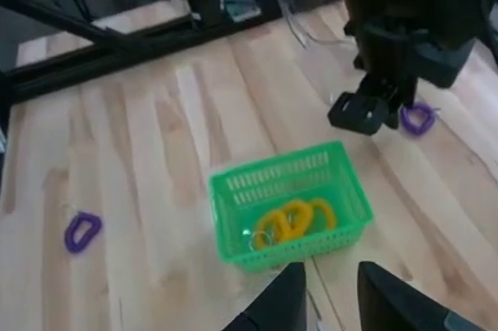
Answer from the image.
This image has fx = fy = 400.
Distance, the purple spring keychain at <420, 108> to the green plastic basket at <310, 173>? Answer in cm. Estimated: 18.8 cm.
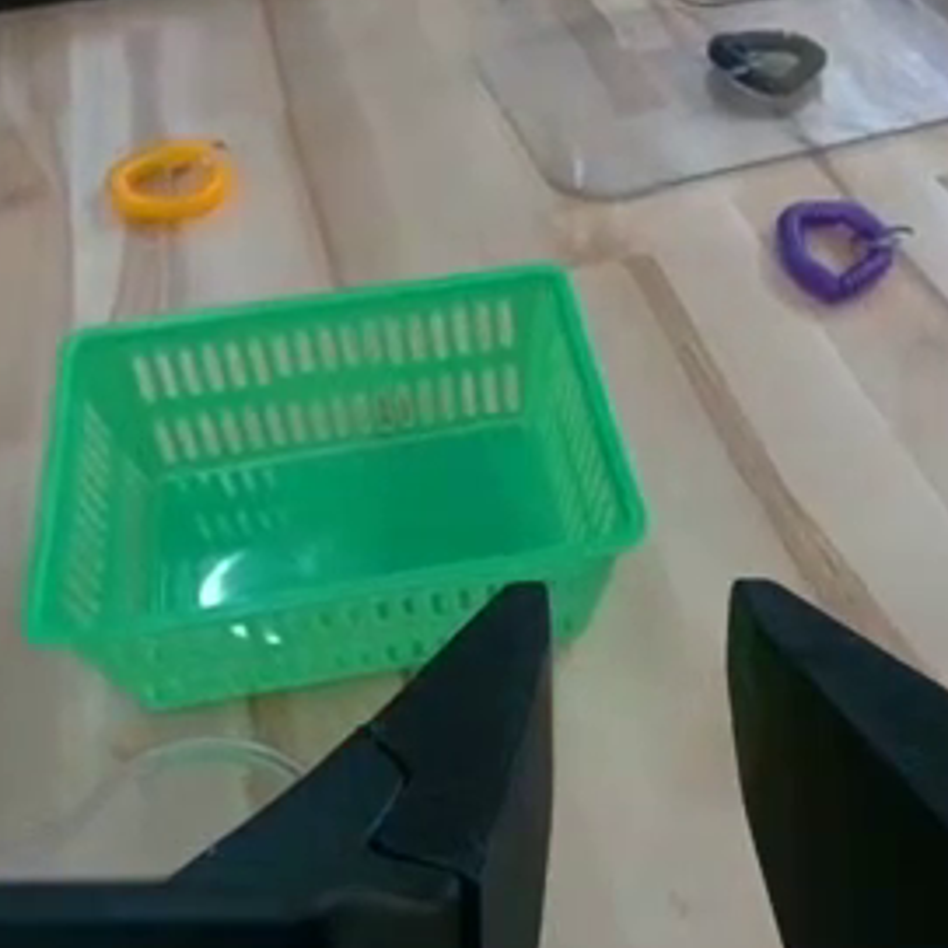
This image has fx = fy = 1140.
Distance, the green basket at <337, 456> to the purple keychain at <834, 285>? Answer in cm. Estimated: 19.4 cm.
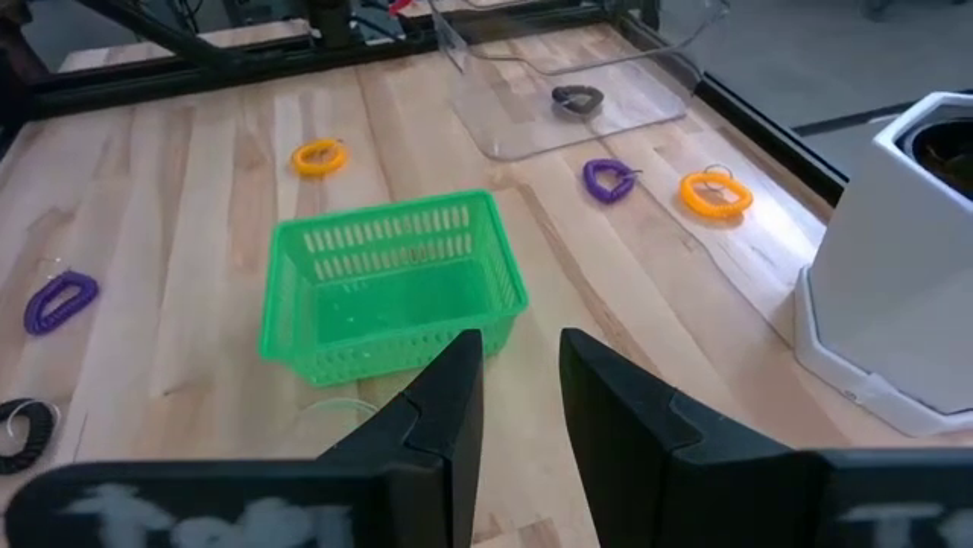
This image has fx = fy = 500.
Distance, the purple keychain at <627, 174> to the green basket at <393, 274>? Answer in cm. Estimated: 22.8 cm.
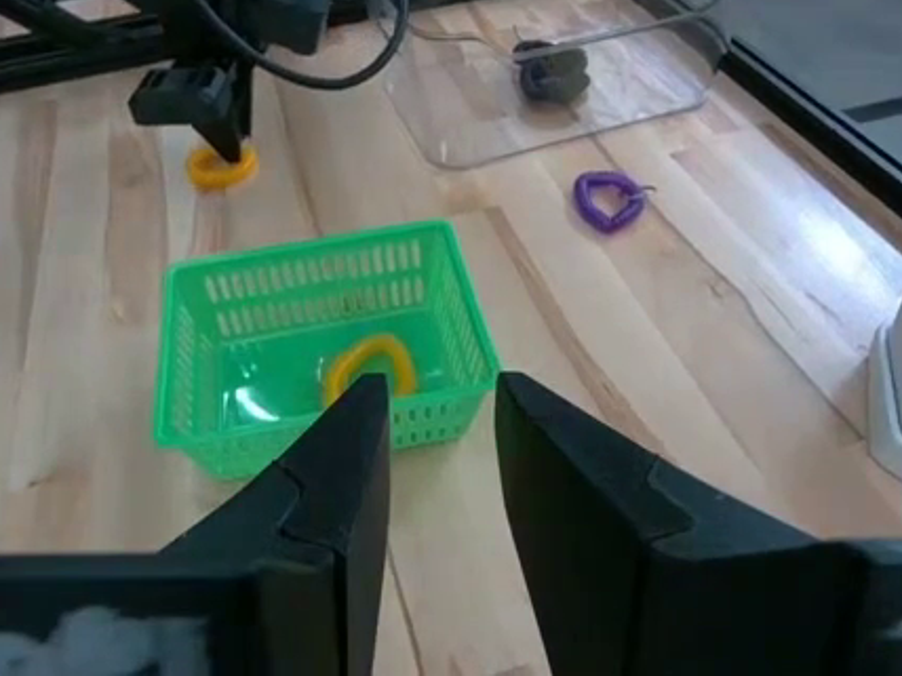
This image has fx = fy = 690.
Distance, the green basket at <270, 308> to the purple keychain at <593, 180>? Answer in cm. Estimated: 23.5 cm.
